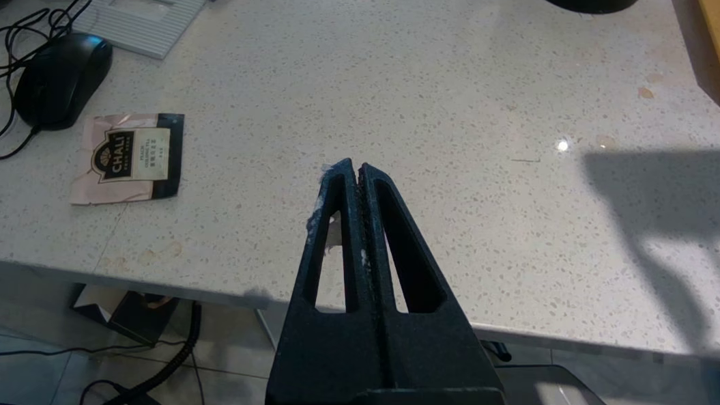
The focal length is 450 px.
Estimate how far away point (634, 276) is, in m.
0.340
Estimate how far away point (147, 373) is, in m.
1.132
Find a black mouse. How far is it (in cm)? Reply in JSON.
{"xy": [67, 70], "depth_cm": 40.9}
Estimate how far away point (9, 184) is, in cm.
38.2
